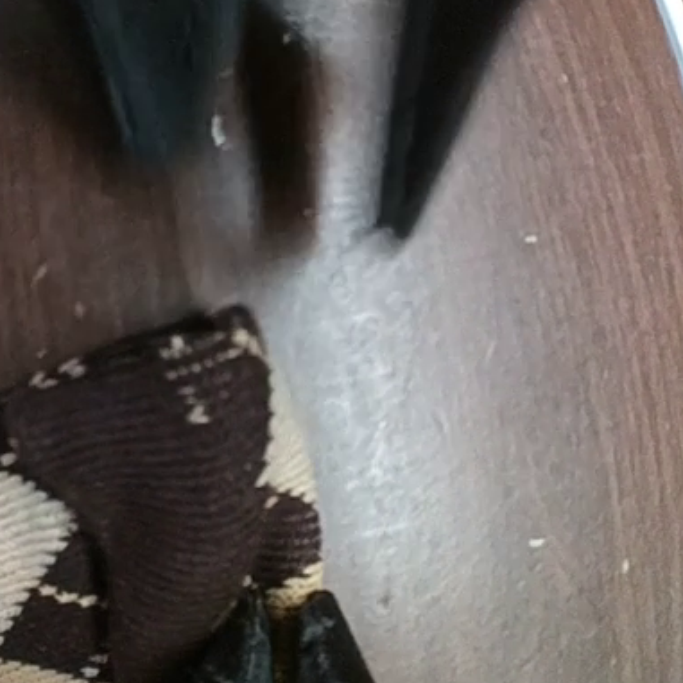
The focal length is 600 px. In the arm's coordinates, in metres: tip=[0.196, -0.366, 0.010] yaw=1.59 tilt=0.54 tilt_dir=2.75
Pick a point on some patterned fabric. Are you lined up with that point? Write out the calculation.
Patterned fabric: pixel (40, 551)
Where the gripper would land: (283, 618)
Offset right in the picture ~ -0.040 m
Offset up in the picture ~ 0.013 m
Picture right, in the arm's axes = (cos(yaw), sin(yaw)) = (cos(1.59), sin(1.59)) = (-0.019, 1.000)
Picture up, in the arm's axes = (-sin(yaw), cos(yaw)) = (-1.000, -0.019)
Move = offset right * picture right + offset up * picture up = -0.040 * (-0.019, 1.000) + 0.013 * (-1.000, -0.019) = (-0.012, -0.040) m
Goal = tip + move = (0.196, -0.366) + (-0.012, -0.040) = (0.184, -0.406) m
Distance to move = sqrt((-0.012)**2 + (-0.040)**2) = 0.042 m
Lined up (within 0.02 m)? 0.042 >= 0.02, so no
